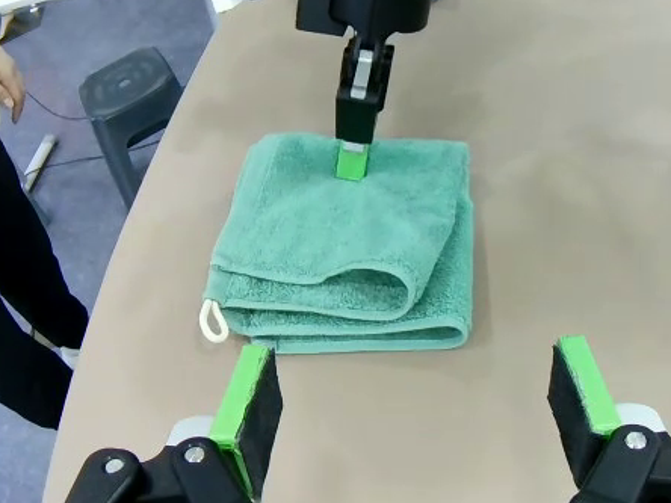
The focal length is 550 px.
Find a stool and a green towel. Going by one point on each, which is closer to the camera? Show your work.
Stool: at (132, 95), depth ≈ 129.4 cm
Green towel: at (330, 265), depth ≈ 37.1 cm
Depths: 37.1 < 129.4
Answer: green towel
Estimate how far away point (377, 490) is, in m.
0.301
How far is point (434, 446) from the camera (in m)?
0.318
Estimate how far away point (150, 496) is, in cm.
8.6
